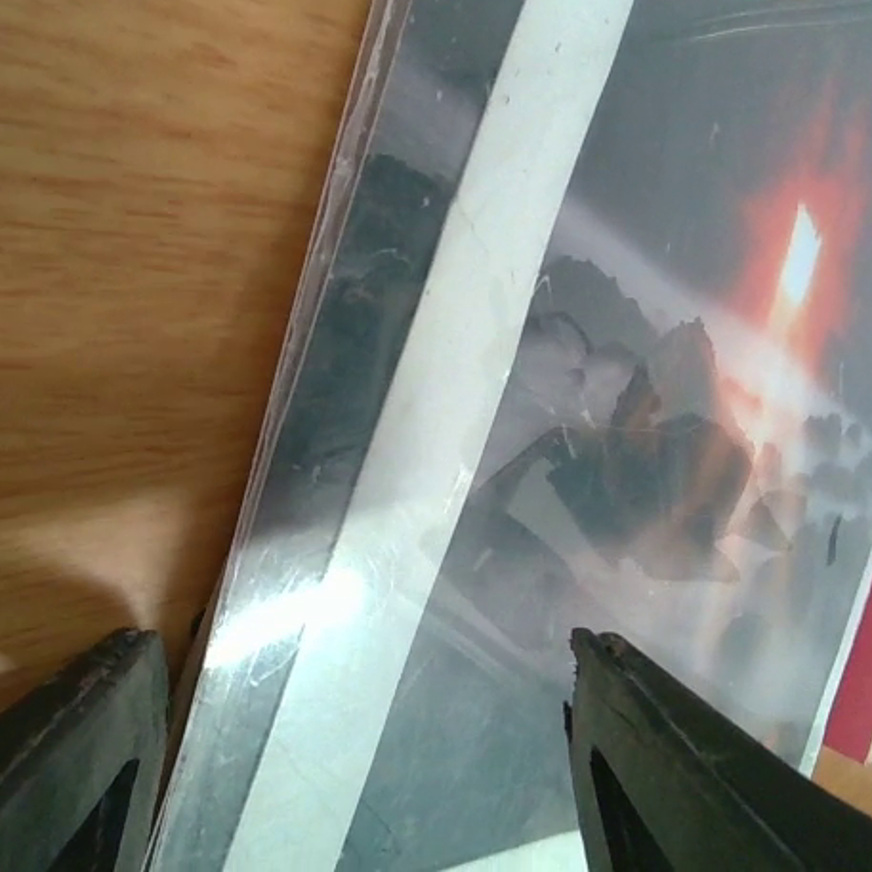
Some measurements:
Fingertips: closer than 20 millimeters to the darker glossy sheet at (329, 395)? Nope
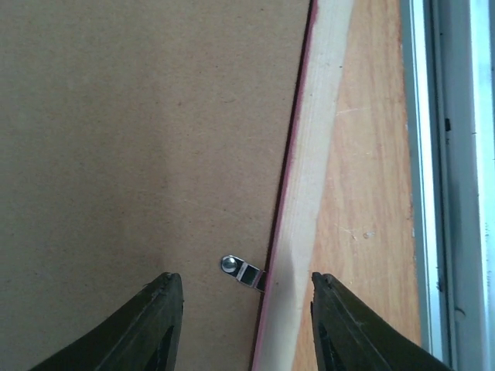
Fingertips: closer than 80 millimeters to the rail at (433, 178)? Nope
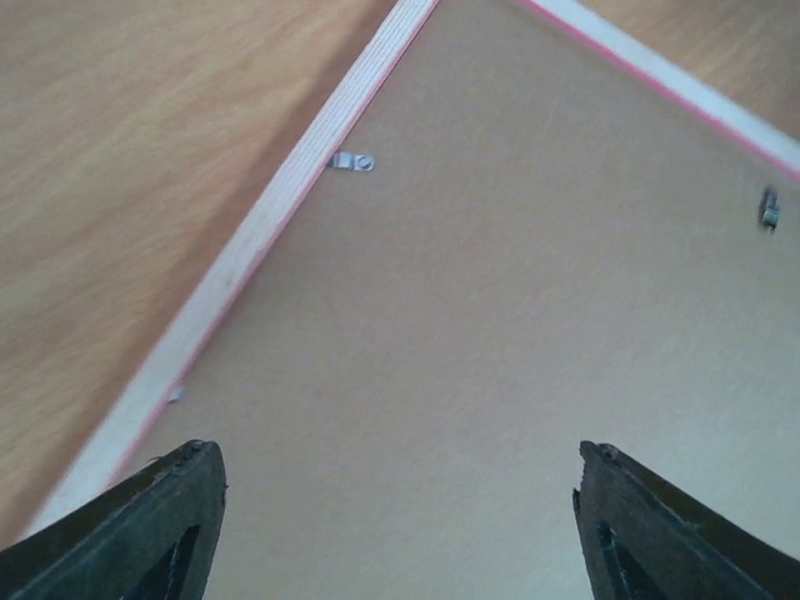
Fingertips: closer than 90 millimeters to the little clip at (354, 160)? Nope
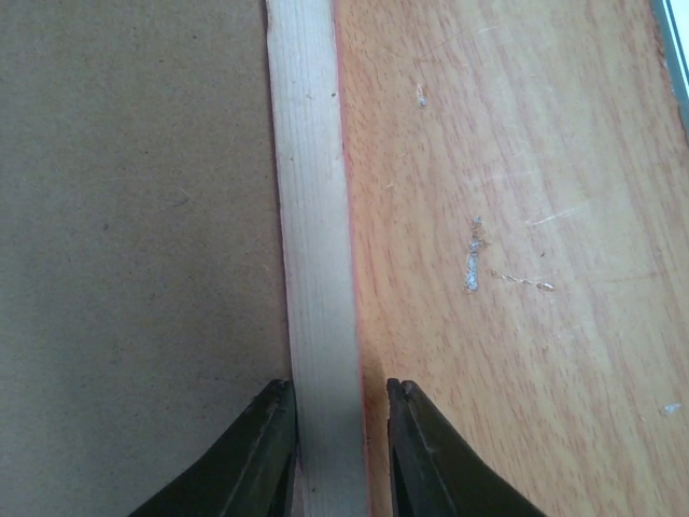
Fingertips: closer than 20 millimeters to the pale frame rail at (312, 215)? Nope
